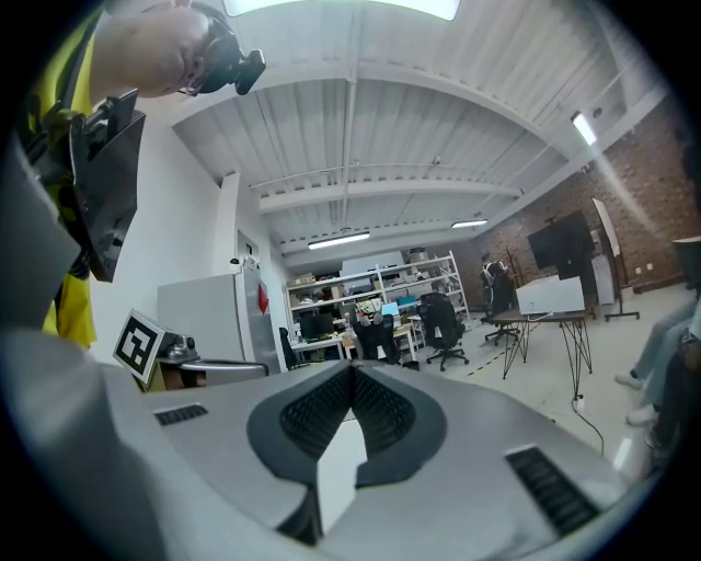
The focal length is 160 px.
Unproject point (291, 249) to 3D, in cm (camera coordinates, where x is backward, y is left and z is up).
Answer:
(-368.9, 135.4, 67.5)

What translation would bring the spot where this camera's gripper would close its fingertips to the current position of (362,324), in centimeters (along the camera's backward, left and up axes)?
(-187.3, -14.8, -51.6)

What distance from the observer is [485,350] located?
85.70 inches

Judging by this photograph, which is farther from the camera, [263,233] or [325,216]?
[325,216]

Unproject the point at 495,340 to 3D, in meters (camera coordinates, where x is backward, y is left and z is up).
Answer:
(-2.261, -2.546, -1.086)

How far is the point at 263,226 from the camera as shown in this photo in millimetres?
2222

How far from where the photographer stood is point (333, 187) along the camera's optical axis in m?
2.203

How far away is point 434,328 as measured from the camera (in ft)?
7.510

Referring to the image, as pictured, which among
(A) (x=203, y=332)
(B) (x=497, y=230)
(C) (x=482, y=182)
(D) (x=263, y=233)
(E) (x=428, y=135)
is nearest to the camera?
(A) (x=203, y=332)

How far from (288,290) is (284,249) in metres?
0.995

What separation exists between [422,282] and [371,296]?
1.244 meters

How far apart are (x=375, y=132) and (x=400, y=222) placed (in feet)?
8.689

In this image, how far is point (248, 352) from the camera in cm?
65.5

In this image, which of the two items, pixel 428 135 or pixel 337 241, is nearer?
pixel 428 135

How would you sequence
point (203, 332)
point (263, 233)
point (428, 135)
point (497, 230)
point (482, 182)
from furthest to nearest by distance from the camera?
point (497, 230) → point (482, 182) → point (263, 233) → point (428, 135) → point (203, 332)

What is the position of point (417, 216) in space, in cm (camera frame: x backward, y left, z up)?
(-373.5, -163.9, 150.9)

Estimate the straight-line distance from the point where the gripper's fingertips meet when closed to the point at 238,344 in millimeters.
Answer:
801

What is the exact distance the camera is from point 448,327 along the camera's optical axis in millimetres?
2210

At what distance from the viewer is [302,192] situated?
84.91 inches

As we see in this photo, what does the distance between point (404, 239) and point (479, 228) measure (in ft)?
8.657

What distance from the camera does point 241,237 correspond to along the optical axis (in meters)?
1.516

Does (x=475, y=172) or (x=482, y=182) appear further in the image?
(x=482, y=182)

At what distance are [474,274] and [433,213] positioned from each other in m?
2.719

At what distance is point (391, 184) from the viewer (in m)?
2.300

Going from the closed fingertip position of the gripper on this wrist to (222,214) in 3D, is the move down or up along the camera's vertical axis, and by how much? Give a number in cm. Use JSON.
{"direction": "up", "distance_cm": 71.9}

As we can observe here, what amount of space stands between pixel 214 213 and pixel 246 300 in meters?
1.351

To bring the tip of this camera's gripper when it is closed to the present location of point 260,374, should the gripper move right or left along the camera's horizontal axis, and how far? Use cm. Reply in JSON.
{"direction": "left", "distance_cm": 10.4}
